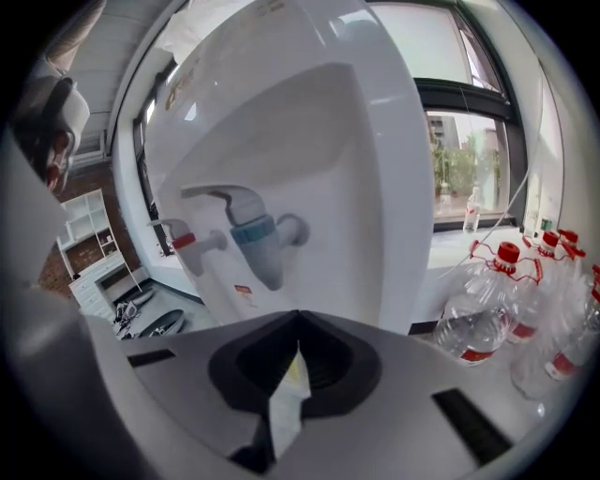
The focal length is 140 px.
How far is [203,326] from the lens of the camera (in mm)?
915

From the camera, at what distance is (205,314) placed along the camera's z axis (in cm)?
102.4

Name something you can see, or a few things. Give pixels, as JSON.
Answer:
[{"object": "thin white packet", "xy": [285, 406]}, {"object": "white water dispenser", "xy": [308, 141]}]
